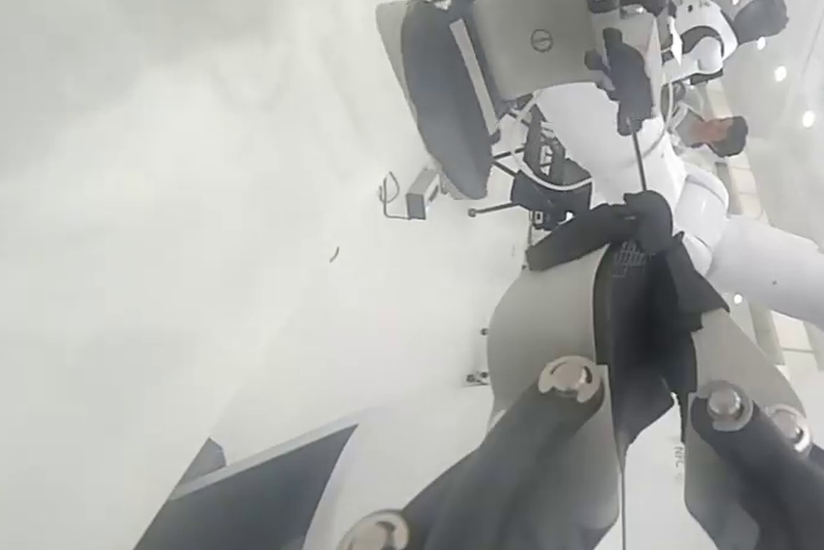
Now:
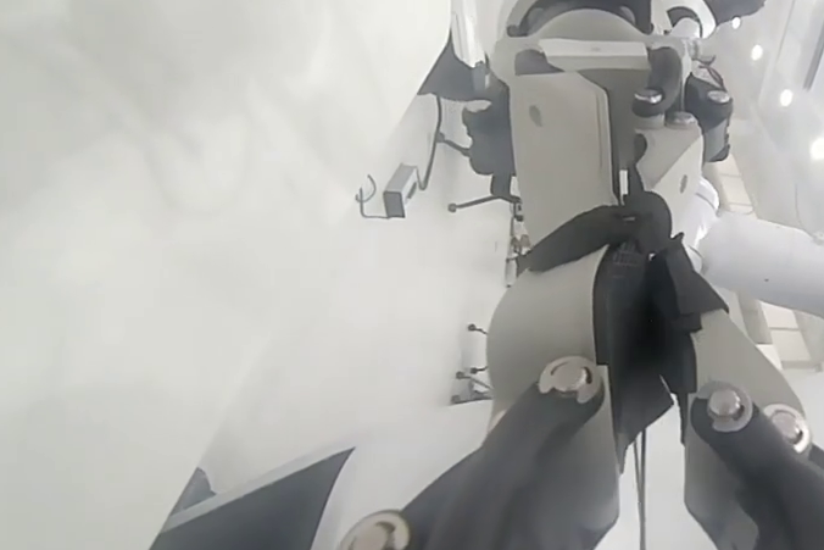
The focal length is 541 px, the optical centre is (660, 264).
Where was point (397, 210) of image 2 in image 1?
[419, 212]
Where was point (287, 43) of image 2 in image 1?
[328, 42]
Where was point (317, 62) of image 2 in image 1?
[353, 61]
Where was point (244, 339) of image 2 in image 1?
[273, 304]
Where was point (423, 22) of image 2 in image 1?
hidden
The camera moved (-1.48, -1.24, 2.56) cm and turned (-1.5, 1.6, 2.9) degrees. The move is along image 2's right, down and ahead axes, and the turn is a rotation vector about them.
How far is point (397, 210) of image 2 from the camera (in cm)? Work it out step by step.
Same point in image 1: (419, 212)
Lens distortion: small
Corrected for the turn = (419, 212) rotated by (1.5, -1.6, -2.9) degrees = (397, 210)
Shift in x = 397 - 397 = 0 px, too small to triangulate
Estimated depth ≈ 256.4 cm
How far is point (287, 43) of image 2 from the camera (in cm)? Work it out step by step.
Same point in image 1: (328, 42)
Lens distortion: small
Corrected for the turn = (328, 42) rotated by (1.5, -1.6, -2.9) degrees = (291, 39)
Shift in x = 291 - 287 = 4 px, too small to triangulate
Estimated depth ≈ 31.0 cm
